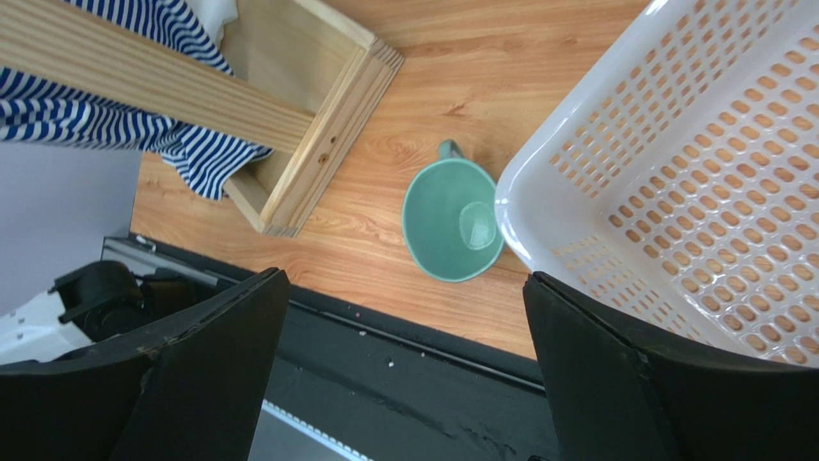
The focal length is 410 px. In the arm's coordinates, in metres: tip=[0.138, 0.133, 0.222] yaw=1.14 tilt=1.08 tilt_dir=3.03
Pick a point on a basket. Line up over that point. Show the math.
Basket: at (658, 196)
Going straight down, the gripper lands at: (544, 275)
Error right in the picture ≈ 0.083 m
Error up in the picture ≈ 0.055 m
Picture right, in the arm's axes = (cos(yaw), sin(yaw)) = (cos(1.14), sin(1.14)) = (0.418, 0.909)
Picture up, in the arm's axes = (-sin(yaw), cos(yaw)) = (-0.909, 0.418)
Move = error right × picture right + error up × picture up = 0.083 × (0.418, 0.909) + 0.055 × (-0.909, 0.418) = (-0.015, 0.098) m
Target = tip + move = (0.138, 0.133) + (-0.015, 0.098) = (0.123, 0.231) m
Distance to move = √((-0.015)² + 0.098²) = 0.099 m
Lined up to begin with (within 0.02 m)? 0.099 ≥ 0.02, so no
